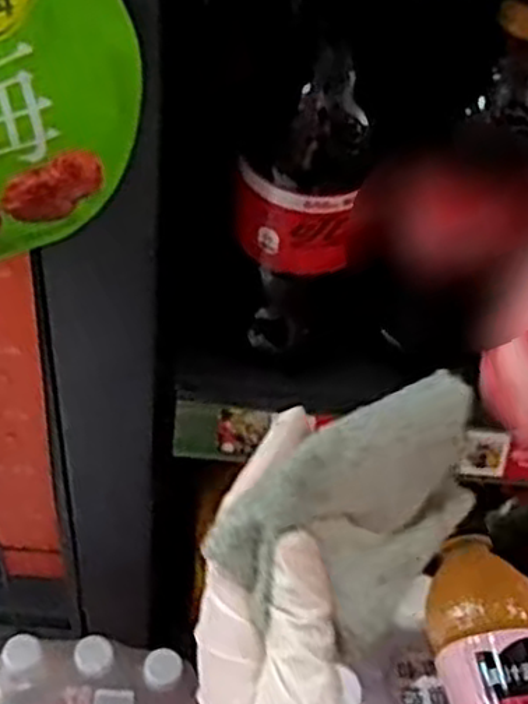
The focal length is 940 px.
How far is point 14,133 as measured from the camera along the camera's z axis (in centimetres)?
37.9

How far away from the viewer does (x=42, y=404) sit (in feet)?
1.932

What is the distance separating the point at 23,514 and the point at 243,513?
1.397ft

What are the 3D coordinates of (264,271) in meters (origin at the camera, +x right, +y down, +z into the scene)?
(0.000, -0.045, 0.549)

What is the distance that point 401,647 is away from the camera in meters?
0.544

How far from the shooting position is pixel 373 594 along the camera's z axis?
1.133 feet

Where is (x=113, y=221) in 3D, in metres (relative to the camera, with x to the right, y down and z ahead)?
(-0.076, -0.065, 0.477)

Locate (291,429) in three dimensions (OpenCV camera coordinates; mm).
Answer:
(10, 29, 347)

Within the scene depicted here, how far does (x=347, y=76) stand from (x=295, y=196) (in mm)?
64

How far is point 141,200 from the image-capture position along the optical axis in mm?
466

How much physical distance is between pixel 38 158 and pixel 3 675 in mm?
496

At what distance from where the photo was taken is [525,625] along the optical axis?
506mm

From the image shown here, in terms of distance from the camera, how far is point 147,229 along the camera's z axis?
0.482 metres

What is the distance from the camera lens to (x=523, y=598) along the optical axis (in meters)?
0.546

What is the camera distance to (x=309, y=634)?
1.015 feet
